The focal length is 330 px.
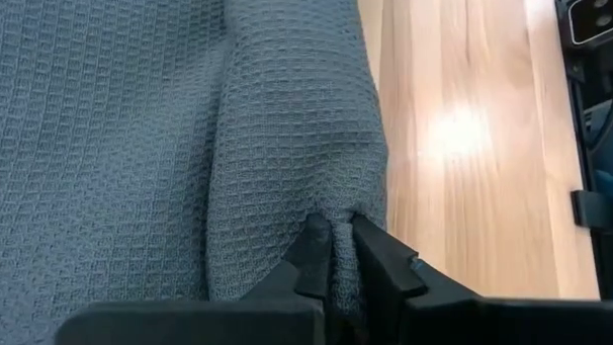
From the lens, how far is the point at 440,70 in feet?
0.780

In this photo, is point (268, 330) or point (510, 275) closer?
point (268, 330)

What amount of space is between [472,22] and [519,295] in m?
0.214

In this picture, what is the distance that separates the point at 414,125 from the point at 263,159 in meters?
0.135

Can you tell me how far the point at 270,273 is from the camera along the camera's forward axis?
0.067 meters

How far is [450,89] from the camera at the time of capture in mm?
237

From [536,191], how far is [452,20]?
14.9 centimetres

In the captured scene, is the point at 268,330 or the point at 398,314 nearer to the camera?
the point at 268,330

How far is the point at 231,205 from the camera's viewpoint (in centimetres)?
10.6

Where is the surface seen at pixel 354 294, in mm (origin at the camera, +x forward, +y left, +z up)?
(84, -12, -32)

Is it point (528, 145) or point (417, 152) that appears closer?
point (417, 152)

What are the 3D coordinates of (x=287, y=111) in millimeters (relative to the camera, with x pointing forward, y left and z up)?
(112, 6, 20)

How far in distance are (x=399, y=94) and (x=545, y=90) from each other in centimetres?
17.6

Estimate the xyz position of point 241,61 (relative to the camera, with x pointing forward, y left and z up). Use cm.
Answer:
(11.9, 2.4, 4.0)

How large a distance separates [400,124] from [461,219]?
72 mm

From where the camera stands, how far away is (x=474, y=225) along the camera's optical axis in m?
0.212

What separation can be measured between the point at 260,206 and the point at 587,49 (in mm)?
336

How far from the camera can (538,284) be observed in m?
0.224

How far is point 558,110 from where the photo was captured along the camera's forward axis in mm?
294

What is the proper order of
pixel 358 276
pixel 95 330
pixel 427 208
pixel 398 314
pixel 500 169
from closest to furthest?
pixel 95 330
pixel 398 314
pixel 358 276
pixel 427 208
pixel 500 169

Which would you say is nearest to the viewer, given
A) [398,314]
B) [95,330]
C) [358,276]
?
[95,330]

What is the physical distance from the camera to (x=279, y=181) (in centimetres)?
10.7

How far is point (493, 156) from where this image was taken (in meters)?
0.239
